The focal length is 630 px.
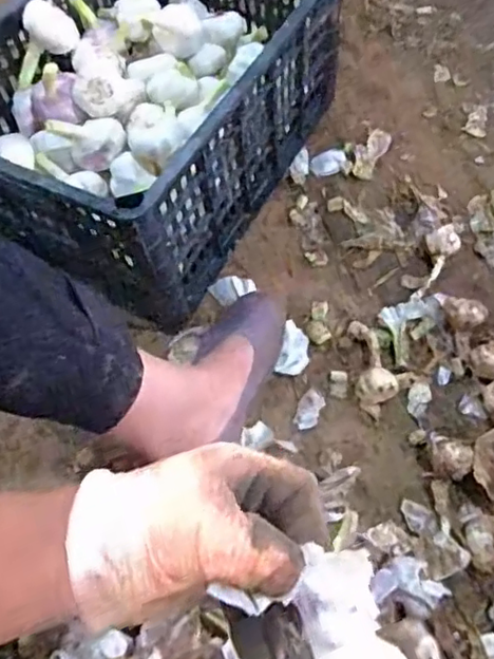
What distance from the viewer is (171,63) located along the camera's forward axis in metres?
0.713

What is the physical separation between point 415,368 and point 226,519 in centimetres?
47.1

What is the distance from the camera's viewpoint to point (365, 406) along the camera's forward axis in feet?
2.262

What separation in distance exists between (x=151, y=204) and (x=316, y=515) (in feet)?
1.086

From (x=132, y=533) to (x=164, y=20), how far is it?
626 mm

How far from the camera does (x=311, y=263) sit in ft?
2.593

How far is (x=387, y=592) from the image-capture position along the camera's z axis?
58.6 centimetres

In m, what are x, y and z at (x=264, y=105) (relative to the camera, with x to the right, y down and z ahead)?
(0.019, -0.256, 0.698)

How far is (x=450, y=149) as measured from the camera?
2.825 ft

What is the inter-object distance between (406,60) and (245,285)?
492 millimetres

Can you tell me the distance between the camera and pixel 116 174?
0.679 metres

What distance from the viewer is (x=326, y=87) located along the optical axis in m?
0.855

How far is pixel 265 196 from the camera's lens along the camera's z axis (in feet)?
2.704

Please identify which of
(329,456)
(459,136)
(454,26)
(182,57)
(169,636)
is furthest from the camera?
(454,26)

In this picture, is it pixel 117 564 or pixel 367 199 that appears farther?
pixel 367 199

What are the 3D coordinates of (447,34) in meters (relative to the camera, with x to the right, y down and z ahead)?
(0.326, -0.482, 0.951)

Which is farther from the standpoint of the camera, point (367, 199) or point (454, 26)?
point (454, 26)

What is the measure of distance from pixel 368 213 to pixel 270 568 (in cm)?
59.1

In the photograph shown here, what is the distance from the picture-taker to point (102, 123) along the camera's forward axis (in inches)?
27.41

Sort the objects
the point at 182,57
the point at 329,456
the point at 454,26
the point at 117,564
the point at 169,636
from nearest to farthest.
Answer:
the point at 117,564 < the point at 169,636 < the point at 329,456 < the point at 182,57 < the point at 454,26

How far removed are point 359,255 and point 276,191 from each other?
14.6cm

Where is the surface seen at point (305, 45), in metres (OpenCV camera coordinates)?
(0.072, -0.355, 0.750)

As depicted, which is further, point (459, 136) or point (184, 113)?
point (459, 136)
